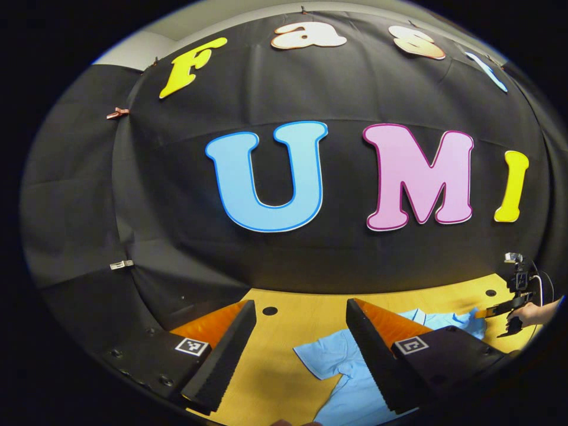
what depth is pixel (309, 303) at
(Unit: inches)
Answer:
It's 24.2 in away.
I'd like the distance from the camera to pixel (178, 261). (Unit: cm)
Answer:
66.1 cm.
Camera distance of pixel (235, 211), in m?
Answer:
Approximately 0.551 m.
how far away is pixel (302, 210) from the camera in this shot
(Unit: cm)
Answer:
Close to 50.1 cm.
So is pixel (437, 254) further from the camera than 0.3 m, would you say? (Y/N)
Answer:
Y.
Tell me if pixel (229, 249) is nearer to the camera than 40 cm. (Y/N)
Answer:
N.
